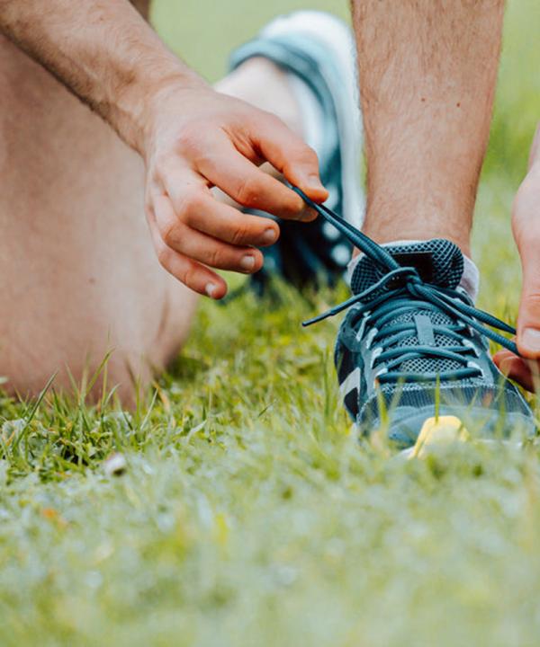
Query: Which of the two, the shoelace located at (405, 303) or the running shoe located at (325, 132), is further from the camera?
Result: The running shoe
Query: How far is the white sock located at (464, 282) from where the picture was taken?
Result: Roughly 780mm
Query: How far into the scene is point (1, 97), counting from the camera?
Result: Roughly 918mm
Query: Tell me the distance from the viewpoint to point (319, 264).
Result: Roughly 1134mm
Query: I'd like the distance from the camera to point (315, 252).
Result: Roughly 1139mm
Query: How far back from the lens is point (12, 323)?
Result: Roughly 932mm
